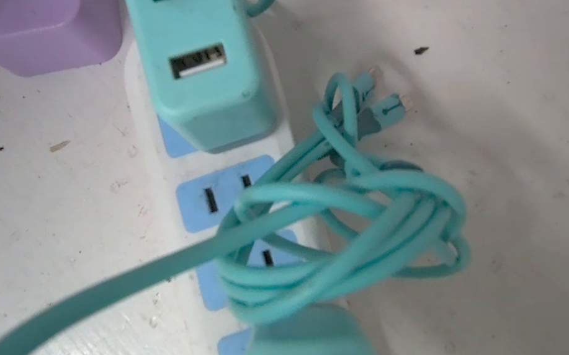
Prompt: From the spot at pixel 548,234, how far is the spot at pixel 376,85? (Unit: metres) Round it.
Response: 0.08 m

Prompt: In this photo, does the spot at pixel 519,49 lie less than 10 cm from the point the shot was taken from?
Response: No

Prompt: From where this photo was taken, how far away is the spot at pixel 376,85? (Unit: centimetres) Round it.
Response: The depth is 16 cm.

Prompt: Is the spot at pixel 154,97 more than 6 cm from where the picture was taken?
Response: Yes

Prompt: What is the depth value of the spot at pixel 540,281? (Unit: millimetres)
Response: That's 151 mm.

